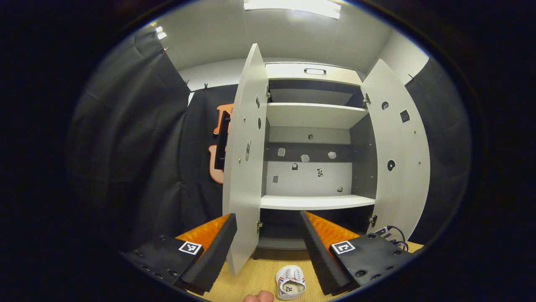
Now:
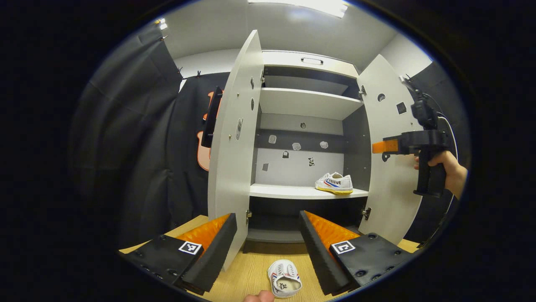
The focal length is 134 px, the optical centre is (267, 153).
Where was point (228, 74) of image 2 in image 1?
[234, 88]
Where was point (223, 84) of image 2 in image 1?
[231, 100]
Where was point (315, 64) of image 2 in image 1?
[319, 74]
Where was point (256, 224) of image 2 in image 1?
[266, 233]
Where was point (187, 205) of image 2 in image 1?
[200, 215]
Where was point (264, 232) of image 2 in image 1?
[275, 240]
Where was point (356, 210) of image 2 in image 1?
[363, 217]
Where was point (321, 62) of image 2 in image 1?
[324, 71]
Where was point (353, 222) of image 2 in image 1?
[360, 229]
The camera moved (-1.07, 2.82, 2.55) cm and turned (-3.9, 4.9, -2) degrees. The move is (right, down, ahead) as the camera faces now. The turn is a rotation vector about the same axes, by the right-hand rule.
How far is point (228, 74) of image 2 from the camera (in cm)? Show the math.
Match in image 1: (234, 88)
Lens distortion: too large to triangulate
Estimated depth ≈ 100.2 cm
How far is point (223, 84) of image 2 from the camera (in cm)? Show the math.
Match in image 1: (231, 100)
Lens distortion: too large to triangulate
Estimated depth ≈ 96.8 cm
